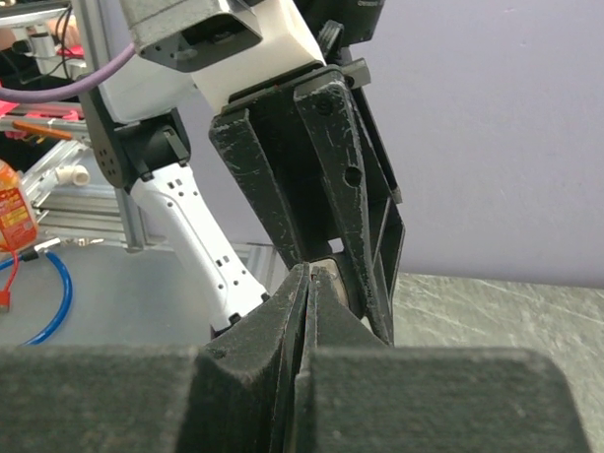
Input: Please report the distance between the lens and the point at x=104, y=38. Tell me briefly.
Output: 23.4 inches.
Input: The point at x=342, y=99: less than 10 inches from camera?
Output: Yes.
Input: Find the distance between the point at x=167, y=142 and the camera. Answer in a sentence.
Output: It's 19.7 inches away.
